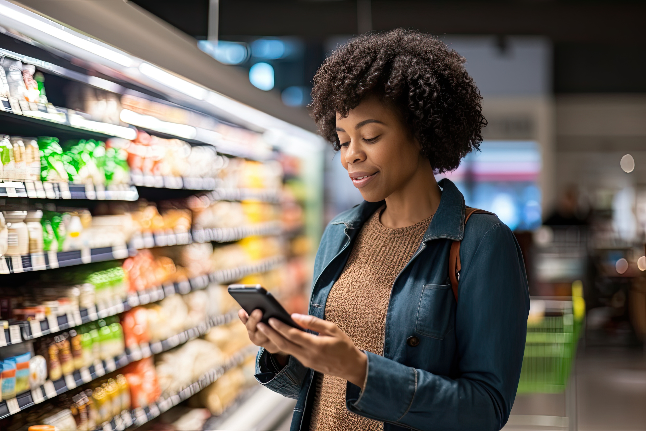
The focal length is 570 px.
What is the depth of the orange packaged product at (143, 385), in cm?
320.5
